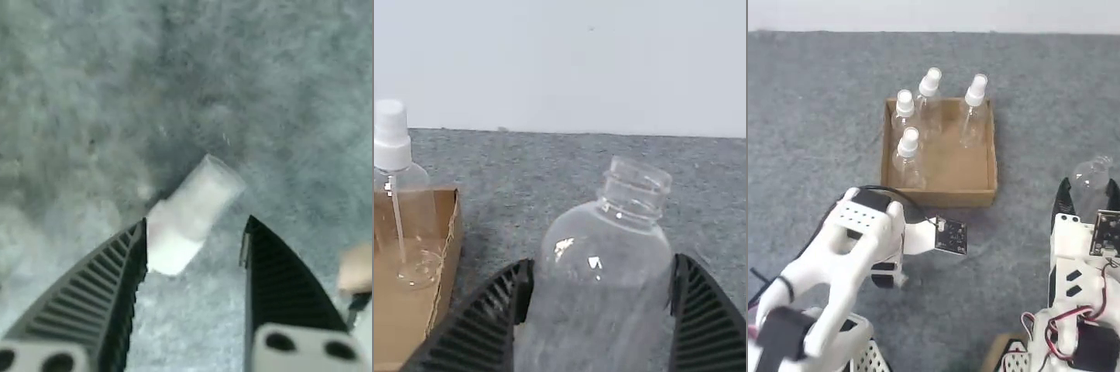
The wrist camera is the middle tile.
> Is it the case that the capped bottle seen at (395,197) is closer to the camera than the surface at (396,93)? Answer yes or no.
yes
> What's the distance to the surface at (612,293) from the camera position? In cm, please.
12.1 cm
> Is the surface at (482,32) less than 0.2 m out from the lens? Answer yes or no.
no
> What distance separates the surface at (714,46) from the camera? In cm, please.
46.3 cm
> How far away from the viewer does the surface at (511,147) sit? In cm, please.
50.0 cm
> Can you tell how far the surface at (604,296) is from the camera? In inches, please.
4.8 in
